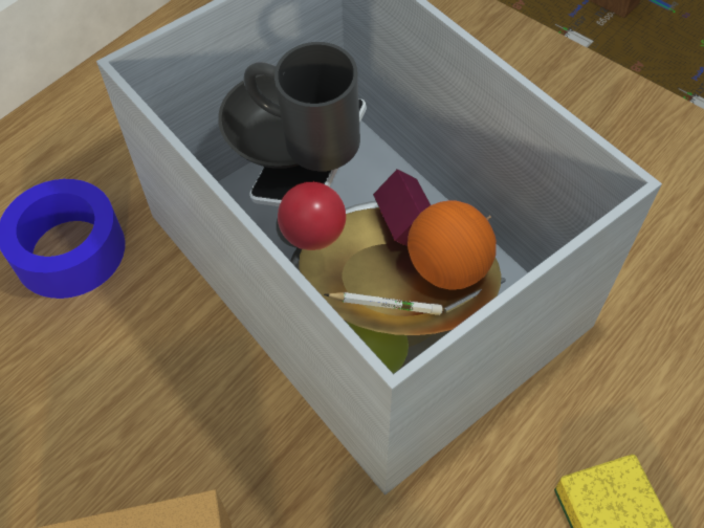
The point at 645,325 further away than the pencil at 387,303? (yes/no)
yes

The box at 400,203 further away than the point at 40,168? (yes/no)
no

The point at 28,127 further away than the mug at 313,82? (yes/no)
yes

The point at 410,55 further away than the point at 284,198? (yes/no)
yes

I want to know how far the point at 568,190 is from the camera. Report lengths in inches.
roughly 27.7 inches

